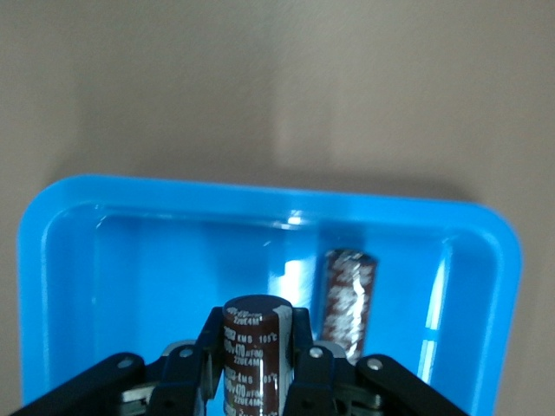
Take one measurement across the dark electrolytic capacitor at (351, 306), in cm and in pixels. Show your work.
Physical size ≈ 2.3 cm
Edge pixels: (326, 302), (368, 309)
Size in the image = √((368 - 326)² + (309 - 302)²) = 43 px
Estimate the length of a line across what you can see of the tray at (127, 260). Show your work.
Physical size ≈ 26.0 cm
Edge pixels: (20, 288), (514, 302)
Size in the image = √((514 - 20)² + (302 - 288)²) = 494 px
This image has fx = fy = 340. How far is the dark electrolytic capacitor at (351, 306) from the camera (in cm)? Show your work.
Depth = focal length · physical size / size in the image = 340 · 2.3 / 43 = 18.2 cm
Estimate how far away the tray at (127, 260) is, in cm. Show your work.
Depth = focal length · physical size / size in the image = 340 · 26.0 / 494 = 17.9 cm
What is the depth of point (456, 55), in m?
0.19
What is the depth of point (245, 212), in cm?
16.7
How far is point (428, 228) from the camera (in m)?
0.18
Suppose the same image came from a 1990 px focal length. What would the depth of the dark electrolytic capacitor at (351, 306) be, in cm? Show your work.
Depth = focal length · physical size / size in the image = 1990 · 2.3 / 43 = 106.4 cm
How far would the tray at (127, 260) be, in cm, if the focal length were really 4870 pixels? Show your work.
Depth = focal length · physical size / size in the image = 4870 · 26.0 / 494 = 256.3 cm
